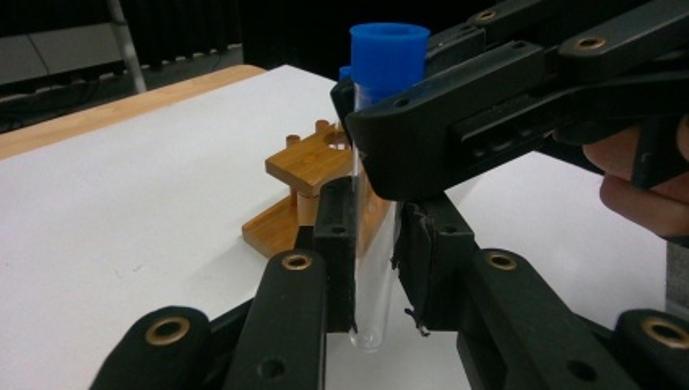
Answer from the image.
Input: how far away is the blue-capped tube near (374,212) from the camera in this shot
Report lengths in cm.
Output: Maybe 8.2 centimeters.
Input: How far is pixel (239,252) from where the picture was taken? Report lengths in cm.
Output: 25.2 centimeters, roughly.
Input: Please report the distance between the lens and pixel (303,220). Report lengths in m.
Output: Its depth is about 0.218 meters.
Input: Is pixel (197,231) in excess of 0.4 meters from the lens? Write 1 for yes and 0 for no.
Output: 0
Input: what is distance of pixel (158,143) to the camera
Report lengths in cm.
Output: About 35.4 centimeters from the camera.
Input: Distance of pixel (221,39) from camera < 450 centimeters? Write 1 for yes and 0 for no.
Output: 1
